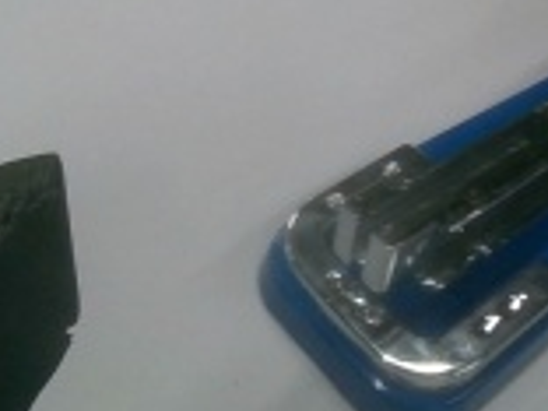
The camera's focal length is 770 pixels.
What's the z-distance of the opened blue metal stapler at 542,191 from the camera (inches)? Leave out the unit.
6.6
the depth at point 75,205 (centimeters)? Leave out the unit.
19.2
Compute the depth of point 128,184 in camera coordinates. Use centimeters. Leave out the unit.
19.7
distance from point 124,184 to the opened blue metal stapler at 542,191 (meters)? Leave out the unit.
0.102
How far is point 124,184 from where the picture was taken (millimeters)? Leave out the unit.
197
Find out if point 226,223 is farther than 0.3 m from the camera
no
